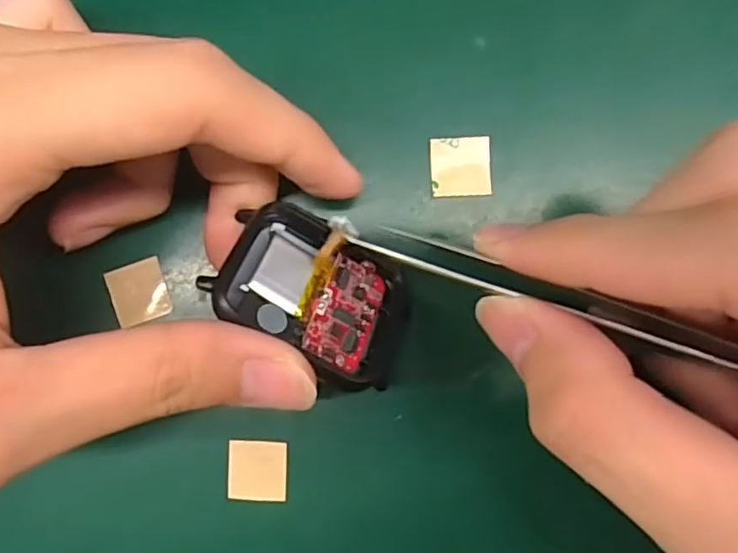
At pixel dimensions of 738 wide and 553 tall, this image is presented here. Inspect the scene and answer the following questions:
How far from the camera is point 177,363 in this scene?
12.0 cm

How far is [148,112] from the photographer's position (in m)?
0.109

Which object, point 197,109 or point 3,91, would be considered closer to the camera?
point 3,91

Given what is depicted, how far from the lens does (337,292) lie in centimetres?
14.9

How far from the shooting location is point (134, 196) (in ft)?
0.486

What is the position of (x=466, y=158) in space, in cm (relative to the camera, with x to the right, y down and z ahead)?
(2.5, -3.1, 16.5)

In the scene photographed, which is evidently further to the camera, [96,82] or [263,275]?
[263,275]

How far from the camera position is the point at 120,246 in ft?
0.512

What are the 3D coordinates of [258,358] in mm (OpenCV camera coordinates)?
(-23, 17, 126)

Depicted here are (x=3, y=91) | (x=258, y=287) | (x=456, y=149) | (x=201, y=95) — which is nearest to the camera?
(x=3, y=91)

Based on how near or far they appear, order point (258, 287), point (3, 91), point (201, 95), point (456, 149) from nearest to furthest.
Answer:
point (3, 91)
point (201, 95)
point (258, 287)
point (456, 149)

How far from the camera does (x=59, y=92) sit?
9.8cm

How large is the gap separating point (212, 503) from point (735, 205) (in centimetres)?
13.3

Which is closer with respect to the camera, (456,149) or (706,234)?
(706,234)

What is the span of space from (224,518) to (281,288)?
2.56 inches

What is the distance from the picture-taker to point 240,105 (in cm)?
11.8

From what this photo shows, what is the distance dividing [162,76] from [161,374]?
5.7 cm

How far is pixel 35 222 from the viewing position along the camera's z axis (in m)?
0.141

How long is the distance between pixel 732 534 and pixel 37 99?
135mm

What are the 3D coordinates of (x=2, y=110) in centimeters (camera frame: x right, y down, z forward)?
(-5.8, -2.6, 9.3)

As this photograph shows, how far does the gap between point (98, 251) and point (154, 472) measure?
60mm

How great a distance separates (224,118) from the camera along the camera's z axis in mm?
116

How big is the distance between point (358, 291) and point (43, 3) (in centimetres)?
10.3
